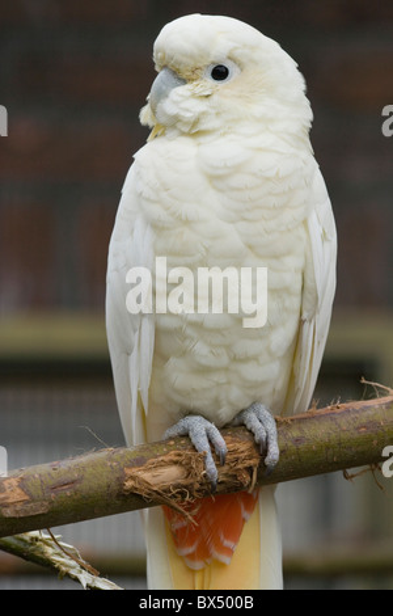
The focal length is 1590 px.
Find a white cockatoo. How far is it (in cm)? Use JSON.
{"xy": [220, 223], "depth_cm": 80.2}
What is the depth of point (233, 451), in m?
0.797
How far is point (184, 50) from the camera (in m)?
0.800
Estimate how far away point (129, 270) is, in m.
0.822
